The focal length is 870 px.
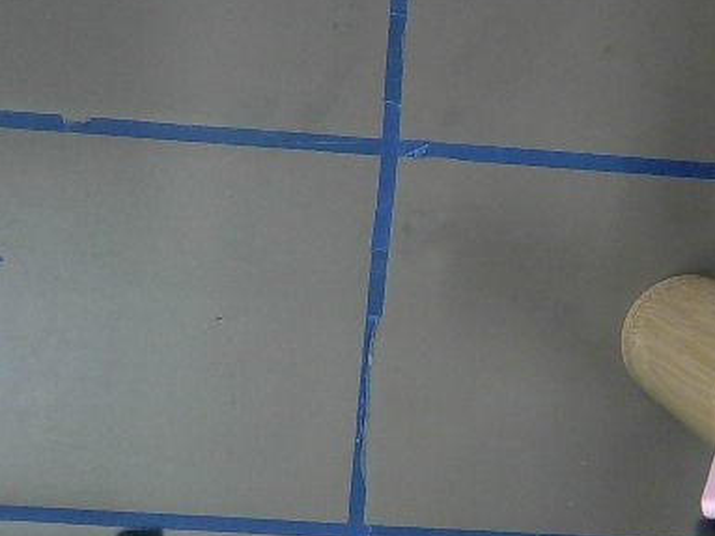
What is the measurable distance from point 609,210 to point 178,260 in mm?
257

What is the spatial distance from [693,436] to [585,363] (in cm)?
8.4

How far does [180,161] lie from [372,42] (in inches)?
5.14

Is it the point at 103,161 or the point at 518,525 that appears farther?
the point at 518,525

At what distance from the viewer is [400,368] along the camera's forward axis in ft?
1.728

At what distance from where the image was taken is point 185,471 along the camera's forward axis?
1.746 feet

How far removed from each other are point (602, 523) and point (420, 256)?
0.204m

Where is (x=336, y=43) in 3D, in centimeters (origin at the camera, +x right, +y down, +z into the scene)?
(-1.2, -12.8, 49.2)

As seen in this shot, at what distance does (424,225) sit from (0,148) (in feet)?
0.814

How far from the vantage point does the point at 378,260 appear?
51.5cm

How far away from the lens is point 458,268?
518mm

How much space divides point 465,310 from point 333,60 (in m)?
0.167

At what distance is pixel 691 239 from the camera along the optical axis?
1.707 feet

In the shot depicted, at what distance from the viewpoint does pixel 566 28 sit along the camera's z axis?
49.6 cm

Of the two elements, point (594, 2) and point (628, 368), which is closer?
point (594, 2)

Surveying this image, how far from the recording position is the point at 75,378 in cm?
52.0

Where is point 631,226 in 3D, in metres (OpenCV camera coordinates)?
(0.164, -0.025, 0.517)

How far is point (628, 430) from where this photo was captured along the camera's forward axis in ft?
1.767

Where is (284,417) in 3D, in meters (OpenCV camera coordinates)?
(-0.044, 0.090, 0.529)

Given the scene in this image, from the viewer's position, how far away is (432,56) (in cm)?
49.6
